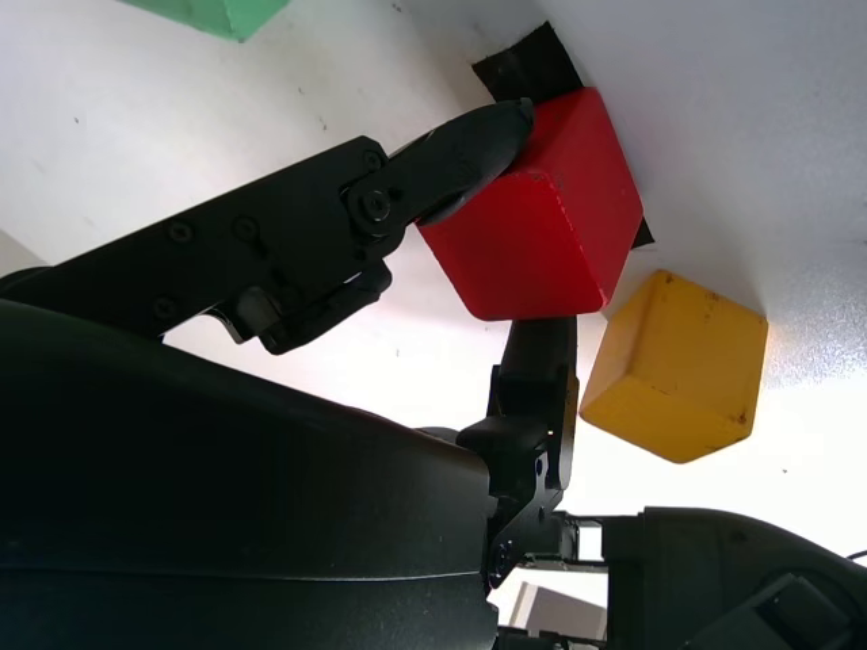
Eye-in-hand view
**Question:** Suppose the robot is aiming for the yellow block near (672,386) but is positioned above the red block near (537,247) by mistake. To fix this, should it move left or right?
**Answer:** right

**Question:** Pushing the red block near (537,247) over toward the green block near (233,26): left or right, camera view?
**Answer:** left

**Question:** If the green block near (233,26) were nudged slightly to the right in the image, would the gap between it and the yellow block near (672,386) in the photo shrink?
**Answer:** yes

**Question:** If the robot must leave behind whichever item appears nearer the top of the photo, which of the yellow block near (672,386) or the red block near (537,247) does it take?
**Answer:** the yellow block

